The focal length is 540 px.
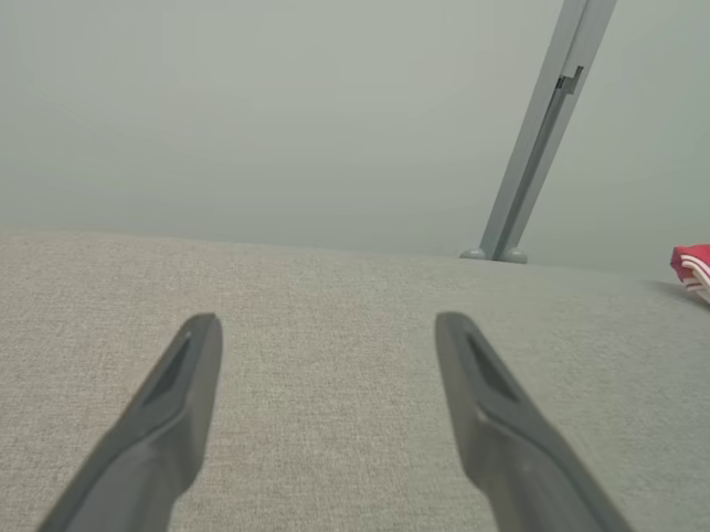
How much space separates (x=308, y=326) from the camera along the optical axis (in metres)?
0.332

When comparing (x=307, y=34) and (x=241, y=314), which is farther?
(x=307, y=34)

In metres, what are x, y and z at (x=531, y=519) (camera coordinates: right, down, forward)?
(0.021, 0.031, 0.067)

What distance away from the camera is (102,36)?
0.572 metres

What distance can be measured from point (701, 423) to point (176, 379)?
12.69 inches

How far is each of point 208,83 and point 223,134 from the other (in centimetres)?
6.2

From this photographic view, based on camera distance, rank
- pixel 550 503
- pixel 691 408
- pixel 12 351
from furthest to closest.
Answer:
pixel 691 408 > pixel 12 351 > pixel 550 503

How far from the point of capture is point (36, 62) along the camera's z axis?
1.873 feet

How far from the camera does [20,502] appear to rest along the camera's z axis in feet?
0.665

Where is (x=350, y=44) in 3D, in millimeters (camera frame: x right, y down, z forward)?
(-6, -254, 624)

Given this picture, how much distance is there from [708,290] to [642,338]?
127 millimetres

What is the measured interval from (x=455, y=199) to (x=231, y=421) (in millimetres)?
560

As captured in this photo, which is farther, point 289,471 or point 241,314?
point 241,314

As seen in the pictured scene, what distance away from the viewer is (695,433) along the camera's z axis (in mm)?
302

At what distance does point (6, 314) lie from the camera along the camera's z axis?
0.301 metres

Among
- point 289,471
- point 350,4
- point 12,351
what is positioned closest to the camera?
point 289,471

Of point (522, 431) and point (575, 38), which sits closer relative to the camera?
point (522, 431)

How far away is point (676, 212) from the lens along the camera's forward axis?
832 millimetres

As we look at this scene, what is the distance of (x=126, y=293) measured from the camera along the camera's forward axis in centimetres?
33.7

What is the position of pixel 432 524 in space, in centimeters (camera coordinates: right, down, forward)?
(3.1, 10.5, 22.3)

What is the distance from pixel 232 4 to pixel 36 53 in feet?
0.712

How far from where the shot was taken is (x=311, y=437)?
9.94 inches

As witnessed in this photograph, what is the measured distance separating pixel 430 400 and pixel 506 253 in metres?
0.570
